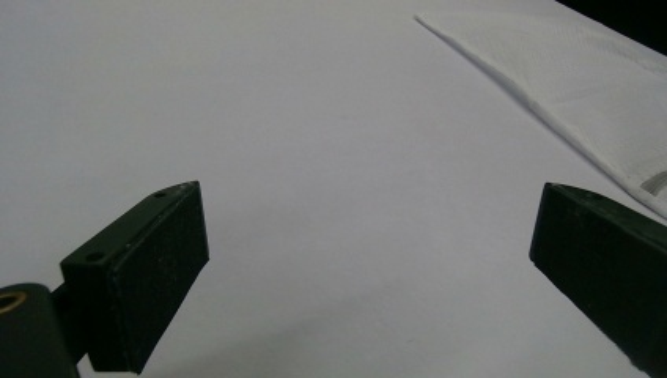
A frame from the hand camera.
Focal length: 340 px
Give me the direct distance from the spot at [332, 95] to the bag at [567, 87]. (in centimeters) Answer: Around 26.4 centimeters, point to point.
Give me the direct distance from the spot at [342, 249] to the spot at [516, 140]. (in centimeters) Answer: Around 18.5 centimeters, point to point.
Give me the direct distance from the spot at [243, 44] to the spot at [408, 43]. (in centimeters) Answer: Around 17.7 centimeters, point to point.
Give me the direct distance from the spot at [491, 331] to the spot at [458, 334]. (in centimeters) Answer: Around 1.7 centimeters, point to point.
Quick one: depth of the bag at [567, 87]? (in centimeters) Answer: Roughly 36.0 centimeters.
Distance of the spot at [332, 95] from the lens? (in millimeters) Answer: I'd estimate 276 millimeters.
